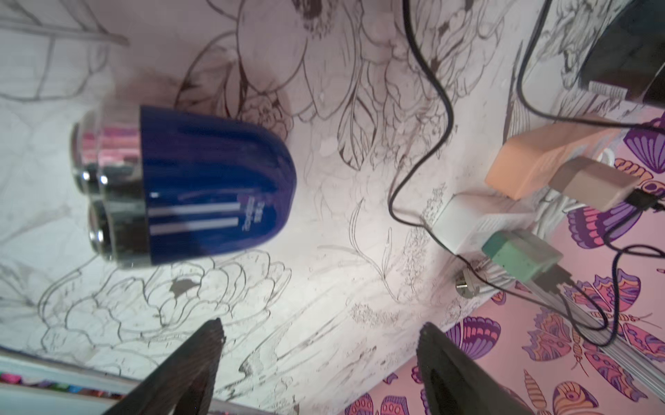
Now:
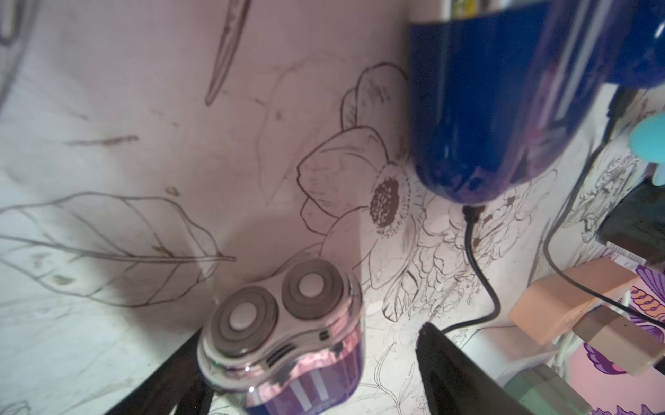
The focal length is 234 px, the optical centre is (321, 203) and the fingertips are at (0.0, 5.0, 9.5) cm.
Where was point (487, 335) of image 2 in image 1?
[465, 201]
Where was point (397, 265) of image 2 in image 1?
[342, 86]
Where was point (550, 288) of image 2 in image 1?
[525, 140]
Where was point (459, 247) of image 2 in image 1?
[414, 69]
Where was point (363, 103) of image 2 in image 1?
out of view
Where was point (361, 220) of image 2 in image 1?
[279, 2]
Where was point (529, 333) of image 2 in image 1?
[504, 190]
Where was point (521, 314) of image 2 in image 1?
[497, 174]
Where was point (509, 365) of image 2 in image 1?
[482, 219]
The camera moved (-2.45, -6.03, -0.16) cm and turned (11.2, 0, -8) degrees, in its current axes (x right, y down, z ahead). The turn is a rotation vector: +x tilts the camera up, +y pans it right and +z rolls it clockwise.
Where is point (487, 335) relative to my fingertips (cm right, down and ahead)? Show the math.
Same point in image 1: (465, 201)
Lens distortion: small, but non-square pixels can throw off triangulation
Depth: about 22.0 cm
Right of the camera: about 15.7 cm
Down from the camera: about 11.7 cm
Offset = (right, down, depth) - fingertips = (15.7, 11.7, 22.0) - (0.0, 5.0, 9.5) = (15.7, 6.7, 12.5) cm
Would the fingertips close on that exact spot? no
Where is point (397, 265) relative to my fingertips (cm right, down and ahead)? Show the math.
Same point in image 1: (342, 86)
Lens distortion: small, but non-square pixels can throw off triangulation
Depth: about 12.5 cm
Right of the camera: about 4.1 cm
Down from the camera: about 3.1 cm
Offset = (right, down, depth) - fingertips = (4.1, 3.1, 12.5) - (0.0, 5.0, 9.5) = (4.1, -1.9, 3.0) cm
Would the fingertips close on that exact spot? no
